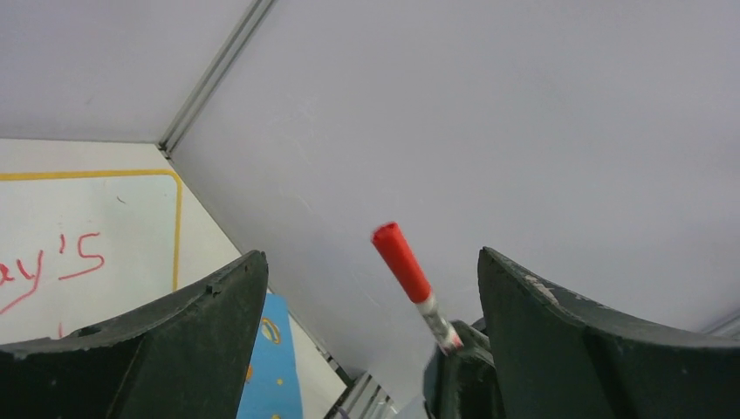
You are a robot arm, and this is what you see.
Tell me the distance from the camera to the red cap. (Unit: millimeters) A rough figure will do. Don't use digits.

One hundred forty-six millimetres.

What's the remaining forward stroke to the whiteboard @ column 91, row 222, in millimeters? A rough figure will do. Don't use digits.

One hundred fifty-eight millimetres.

